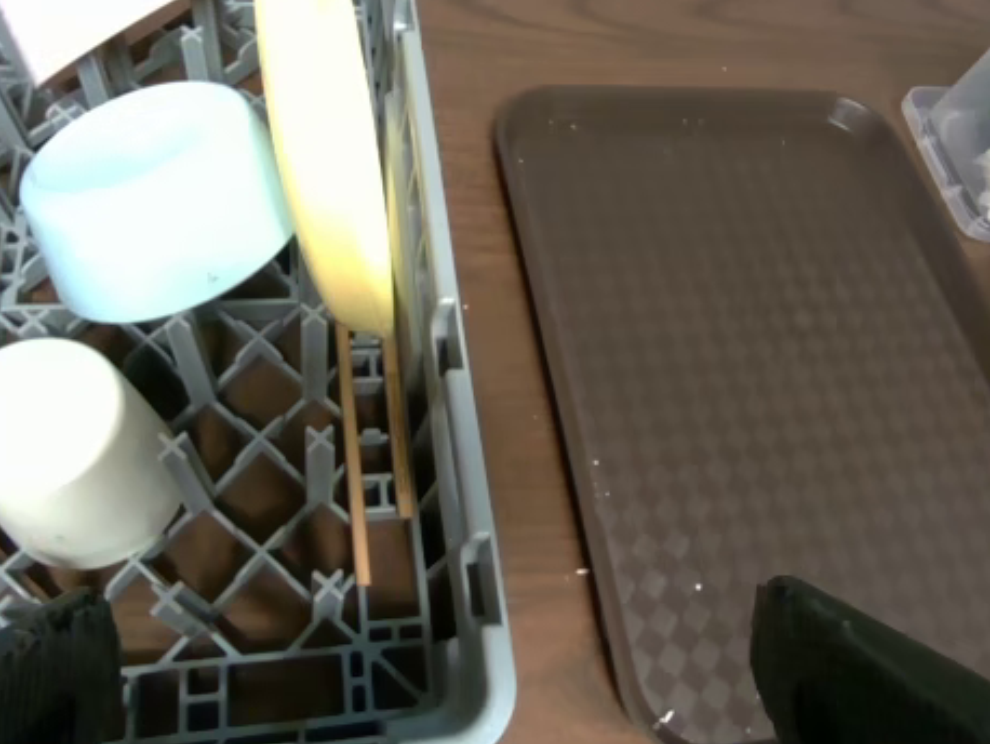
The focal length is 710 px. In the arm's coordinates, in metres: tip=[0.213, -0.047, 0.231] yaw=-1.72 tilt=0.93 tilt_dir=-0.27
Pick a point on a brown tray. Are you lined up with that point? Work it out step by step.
Brown tray: at (807, 431)
Spot straight below the gripper: (337, 688)
Gap right in the picture ≈ 0.257 m
Gap up in the picture ≈ 0.136 m
Picture right, in the arm's axes = (cos(yaw), sin(yaw)) = (cos(-1.72), sin(-1.72)) = (-0.149, -0.989)
Picture up, in the arm's axes = (-sin(yaw), cos(yaw)) = (0.989, -0.149)
Move = gap right × picture right + gap up × picture up = 0.257 × (-0.149, -0.989) + 0.136 × (0.989, -0.149) = (0.096, -0.274) m
New position = tip + move = (0.213, -0.047) + (0.096, -0.274) = (0.309, -0.321) m
Length of the move = √(0.096² + (-0.274)²) = 0.290 m
Lined up (within 0.02 m)? 0.290 ≥ 0.02, so no
